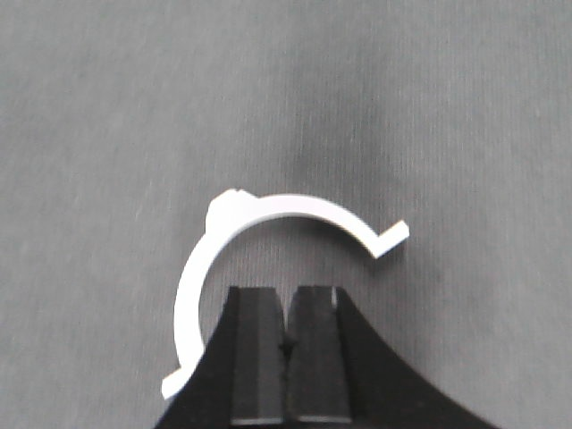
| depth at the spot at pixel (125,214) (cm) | 25.8 |
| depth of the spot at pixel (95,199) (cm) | 26.2 |
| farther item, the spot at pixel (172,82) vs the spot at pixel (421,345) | spot at pixel (172,82) |
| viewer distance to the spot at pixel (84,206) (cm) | 26.2 |
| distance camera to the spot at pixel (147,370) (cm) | 24.1 |
